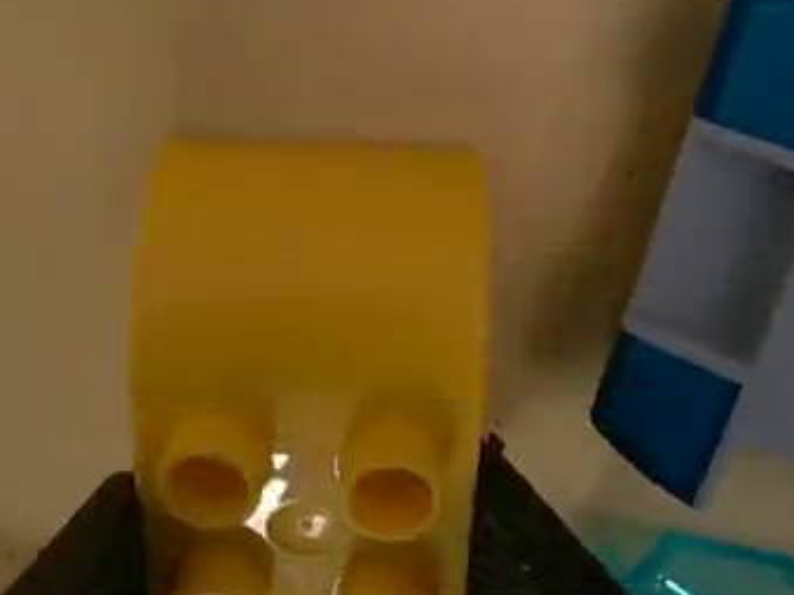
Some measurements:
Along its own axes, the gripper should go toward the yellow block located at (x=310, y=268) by 0.0 inches right and 1.2 inches up.
